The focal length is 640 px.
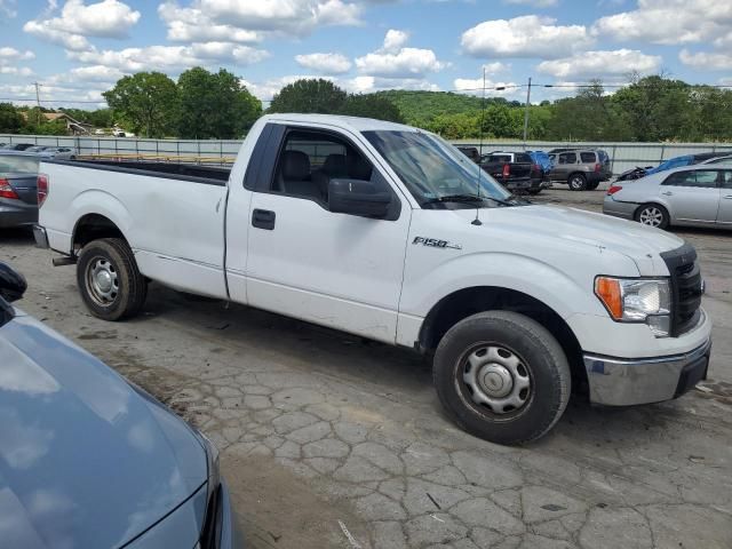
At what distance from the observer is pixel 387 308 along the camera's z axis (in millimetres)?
4188

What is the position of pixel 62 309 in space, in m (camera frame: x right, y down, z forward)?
(-3.06, 0.35, 6.42)

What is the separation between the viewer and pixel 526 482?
3459mm

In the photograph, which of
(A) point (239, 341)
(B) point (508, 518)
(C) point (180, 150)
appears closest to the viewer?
(B) point (508, 518)

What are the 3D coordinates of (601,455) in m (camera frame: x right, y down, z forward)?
(1.41, 1.08, 3.81)

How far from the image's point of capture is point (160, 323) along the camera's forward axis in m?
6.07

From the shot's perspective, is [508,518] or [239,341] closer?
[508,518]

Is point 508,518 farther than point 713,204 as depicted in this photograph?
No

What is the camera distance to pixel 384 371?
16.5 ft

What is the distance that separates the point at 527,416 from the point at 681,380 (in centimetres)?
87

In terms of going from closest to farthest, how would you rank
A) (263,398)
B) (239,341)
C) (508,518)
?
(508,518), (263,398), (239,341)

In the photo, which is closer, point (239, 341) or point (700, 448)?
point (700, 448)

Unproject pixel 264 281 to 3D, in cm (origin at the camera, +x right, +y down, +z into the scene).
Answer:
(-75, 6, 473)

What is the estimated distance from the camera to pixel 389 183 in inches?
166

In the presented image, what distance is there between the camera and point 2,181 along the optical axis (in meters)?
9.51

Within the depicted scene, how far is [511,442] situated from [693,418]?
1503mm

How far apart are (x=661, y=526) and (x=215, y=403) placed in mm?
2767

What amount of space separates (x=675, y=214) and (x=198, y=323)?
37.1 feet

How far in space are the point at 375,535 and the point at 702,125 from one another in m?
76.6

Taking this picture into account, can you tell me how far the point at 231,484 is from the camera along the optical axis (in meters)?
3.34

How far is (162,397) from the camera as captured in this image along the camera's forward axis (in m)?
4.38

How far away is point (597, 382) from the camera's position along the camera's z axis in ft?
11.6

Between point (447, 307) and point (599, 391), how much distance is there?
3.56 feet
